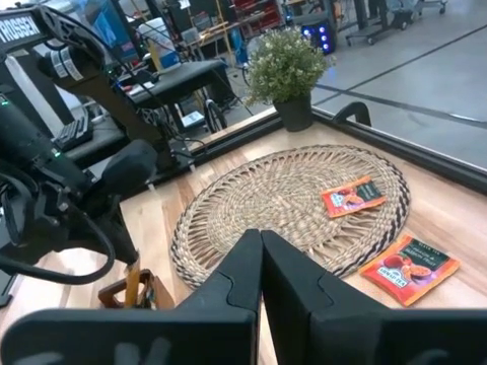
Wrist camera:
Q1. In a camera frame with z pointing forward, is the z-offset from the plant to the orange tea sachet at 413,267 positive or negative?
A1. negative

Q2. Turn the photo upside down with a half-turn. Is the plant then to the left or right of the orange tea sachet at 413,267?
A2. right

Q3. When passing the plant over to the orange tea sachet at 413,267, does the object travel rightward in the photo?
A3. yes

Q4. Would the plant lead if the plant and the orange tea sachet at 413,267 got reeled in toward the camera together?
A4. no

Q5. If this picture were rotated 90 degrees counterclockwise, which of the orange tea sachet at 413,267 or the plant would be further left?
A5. the plant

